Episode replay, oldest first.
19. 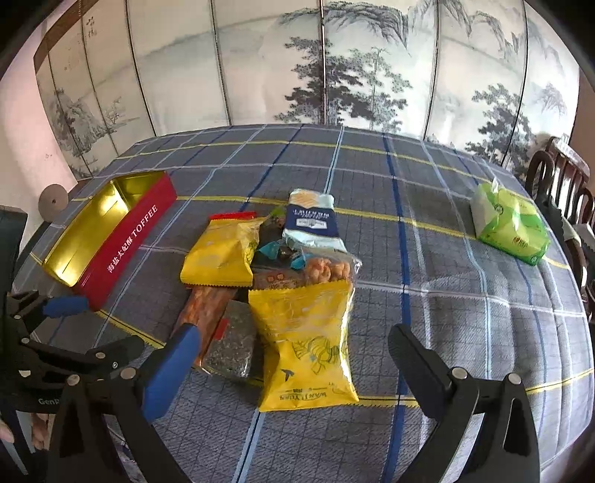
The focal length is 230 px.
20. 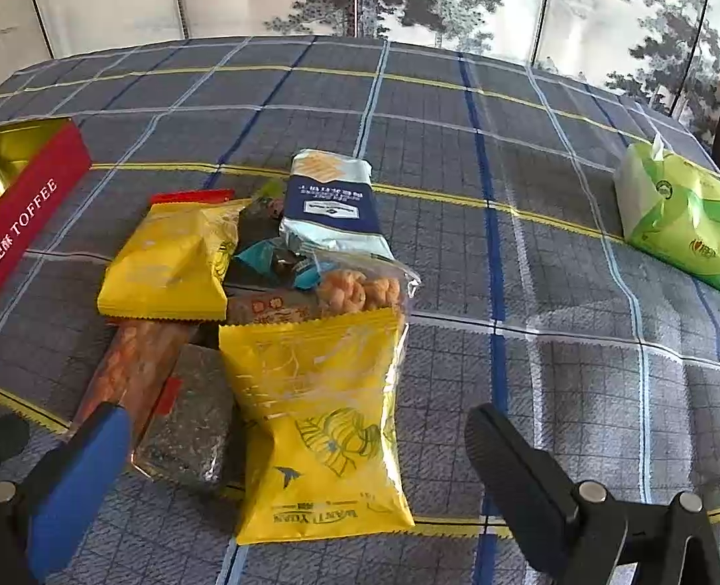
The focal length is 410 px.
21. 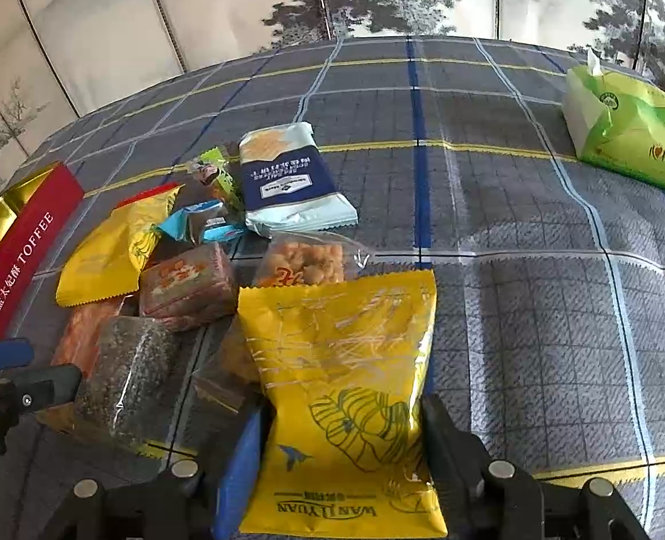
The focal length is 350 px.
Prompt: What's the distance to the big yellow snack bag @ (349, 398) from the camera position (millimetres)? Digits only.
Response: 100

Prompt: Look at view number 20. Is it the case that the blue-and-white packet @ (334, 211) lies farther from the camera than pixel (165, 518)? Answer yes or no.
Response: yes

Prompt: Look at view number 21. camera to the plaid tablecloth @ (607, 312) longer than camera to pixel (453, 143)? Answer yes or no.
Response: no

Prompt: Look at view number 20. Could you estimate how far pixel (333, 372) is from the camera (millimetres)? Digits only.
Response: 155

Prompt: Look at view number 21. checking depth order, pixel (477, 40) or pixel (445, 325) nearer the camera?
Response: pixel (445, 325)

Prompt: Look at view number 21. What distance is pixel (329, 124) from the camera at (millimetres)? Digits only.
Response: 281

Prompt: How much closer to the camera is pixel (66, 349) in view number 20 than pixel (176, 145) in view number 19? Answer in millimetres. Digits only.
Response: 340

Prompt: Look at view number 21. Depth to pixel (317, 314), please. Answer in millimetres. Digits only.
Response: 122

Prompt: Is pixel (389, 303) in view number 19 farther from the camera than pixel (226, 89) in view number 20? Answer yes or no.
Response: no

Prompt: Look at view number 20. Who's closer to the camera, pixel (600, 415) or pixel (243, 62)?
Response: pixel (600, 415)

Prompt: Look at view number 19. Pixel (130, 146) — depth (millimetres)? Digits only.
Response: 1126

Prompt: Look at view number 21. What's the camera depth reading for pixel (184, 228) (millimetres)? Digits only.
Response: 190

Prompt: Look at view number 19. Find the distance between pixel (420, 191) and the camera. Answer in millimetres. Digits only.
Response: 316

